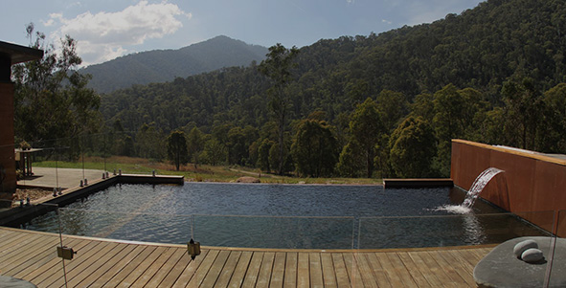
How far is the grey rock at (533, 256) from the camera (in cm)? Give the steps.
Opposite edges: (520, 256), (544, 256)
Physical size ≈ 21.2 cm
Size in pixels = 544 − 520 = 24 px
Focal length ≈ 370 px
Depth = focal length × physical size / size in pixels = 370 × 21.2 / 24 = 326.8 cm
